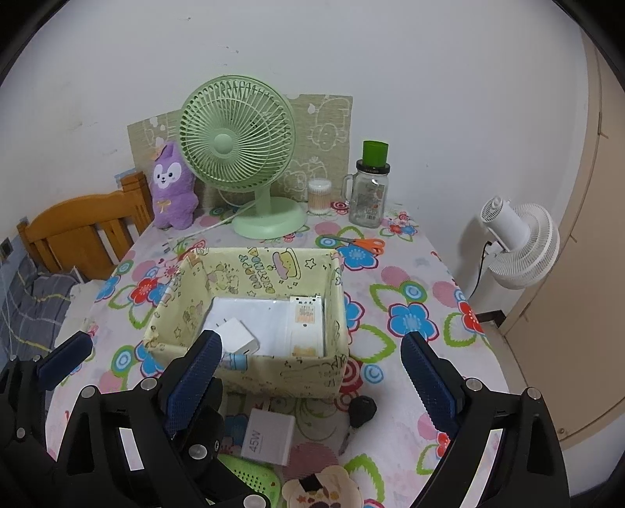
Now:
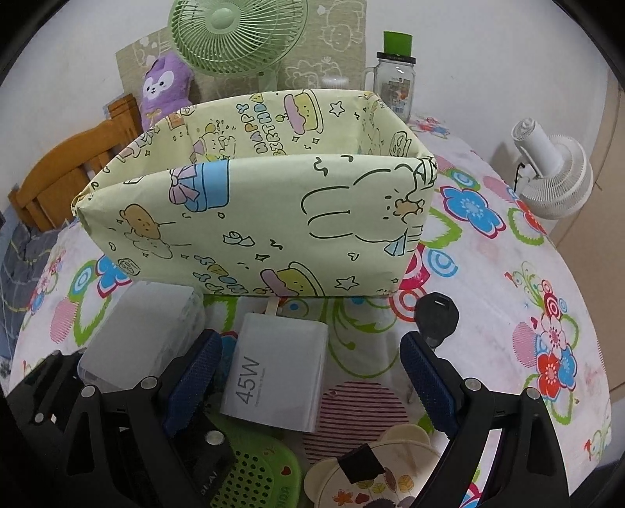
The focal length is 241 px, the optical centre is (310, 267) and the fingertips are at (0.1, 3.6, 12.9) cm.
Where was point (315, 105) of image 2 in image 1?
[294, 261]
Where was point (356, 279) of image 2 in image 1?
[311, 393]
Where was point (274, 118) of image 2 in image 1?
[266, 267]
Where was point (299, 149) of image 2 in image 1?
[283, 288]
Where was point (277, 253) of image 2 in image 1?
[269, 384]
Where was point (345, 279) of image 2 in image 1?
[305, 393]
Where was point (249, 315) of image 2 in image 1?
[253, 409]
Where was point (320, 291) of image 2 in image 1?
[292, 396]
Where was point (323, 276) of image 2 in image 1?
[293, 392]
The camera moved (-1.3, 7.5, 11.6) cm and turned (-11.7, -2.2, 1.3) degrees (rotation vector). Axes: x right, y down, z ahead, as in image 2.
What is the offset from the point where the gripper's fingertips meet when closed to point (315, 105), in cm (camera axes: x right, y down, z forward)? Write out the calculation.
Same point in image 1: (294, 261)
Lens distortion: too large to triangulate
Estimated depth ≈ 17.9 cm
Right of the camera ≈ 0.4 cm
Down from the camera ≈ -14.5 cm
From the fingertips = (right, down, depth) - fingertips = (0.4, -14.5, 17.9) - (0.1, 3.6, 12.9) = (0.3, -18.1, 5.0) cm
Between the fingers? no
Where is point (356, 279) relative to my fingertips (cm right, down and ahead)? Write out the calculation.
Same point in image 1: (311, 393)
Lens distortion: too large to triangulate
Estimated depth ≈ 13.2 cm
Right of the camera = (x - centre x) · depth / focal length = (356 - 310) · 13.2 / 241 = 2.5 cm
Down from the camera = (y - centre y) · depth / focal length = (279 - 267) · 13.2 / 241 = 0.7 cm
From the fingertips = (right, down, depth) - fingertips = (2.5, 0.7, 13.2) - (0.1, 3.6, 12.9) = (2.4, -2.9, 0.3) cm
Between the fingers? no
